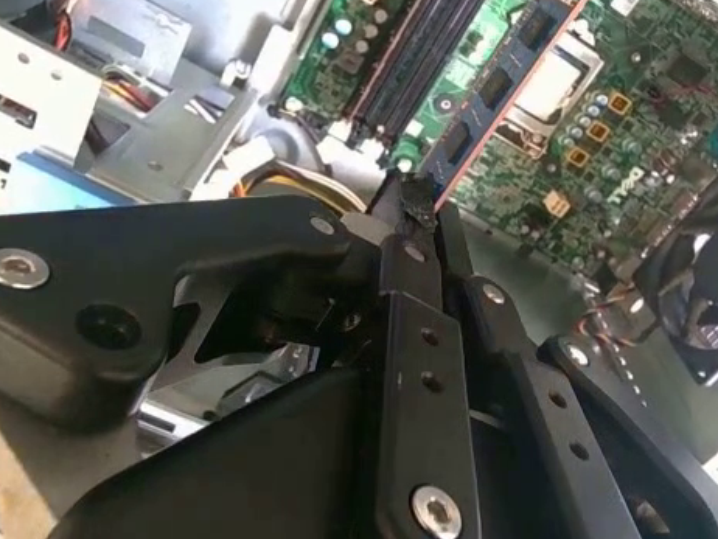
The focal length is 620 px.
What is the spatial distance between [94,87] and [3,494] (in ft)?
0.528

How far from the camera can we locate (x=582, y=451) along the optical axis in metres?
0.082

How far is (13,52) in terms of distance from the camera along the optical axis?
0.630 ft

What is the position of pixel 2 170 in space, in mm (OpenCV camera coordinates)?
(-122, -34, 215)

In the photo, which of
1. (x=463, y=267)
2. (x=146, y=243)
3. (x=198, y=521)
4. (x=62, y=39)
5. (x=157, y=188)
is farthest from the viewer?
(x=62, y=39)

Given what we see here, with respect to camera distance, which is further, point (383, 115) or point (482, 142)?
point (383, 115)

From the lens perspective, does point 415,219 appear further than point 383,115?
No

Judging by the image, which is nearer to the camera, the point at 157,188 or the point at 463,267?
the point at 463,267

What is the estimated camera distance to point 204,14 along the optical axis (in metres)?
0.337

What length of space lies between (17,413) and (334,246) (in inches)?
2.22

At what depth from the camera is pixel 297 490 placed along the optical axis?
2.66 inches

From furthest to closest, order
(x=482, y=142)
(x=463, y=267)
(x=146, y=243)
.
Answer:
1. (x=482, y=142)
2. (x=463, y=267)
3. (x=146, y=243)

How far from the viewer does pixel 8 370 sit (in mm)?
67

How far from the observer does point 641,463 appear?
93mm

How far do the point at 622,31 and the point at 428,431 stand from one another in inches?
12.30

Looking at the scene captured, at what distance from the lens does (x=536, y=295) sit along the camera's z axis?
38.2 centimetres

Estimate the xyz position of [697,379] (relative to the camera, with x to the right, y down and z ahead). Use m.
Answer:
(0.149, 0.049, 0.263)

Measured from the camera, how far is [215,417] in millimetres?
275

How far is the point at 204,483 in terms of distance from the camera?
6.3cm

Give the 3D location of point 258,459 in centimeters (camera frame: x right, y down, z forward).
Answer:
(-1.1, 2.1, 6.9)

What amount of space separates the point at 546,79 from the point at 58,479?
0.317 metres

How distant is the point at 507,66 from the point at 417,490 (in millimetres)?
119

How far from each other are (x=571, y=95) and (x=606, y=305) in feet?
0.436
